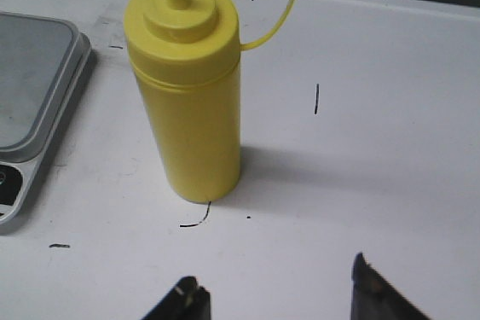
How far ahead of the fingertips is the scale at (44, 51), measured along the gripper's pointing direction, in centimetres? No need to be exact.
29 cm
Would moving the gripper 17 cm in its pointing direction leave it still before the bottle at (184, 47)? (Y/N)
N
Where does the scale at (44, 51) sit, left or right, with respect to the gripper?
Left
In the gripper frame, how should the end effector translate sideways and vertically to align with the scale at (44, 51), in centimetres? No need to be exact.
Left: 20 cm, then up: 5 cm
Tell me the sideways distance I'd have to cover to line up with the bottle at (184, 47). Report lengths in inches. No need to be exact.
Left: 2 in
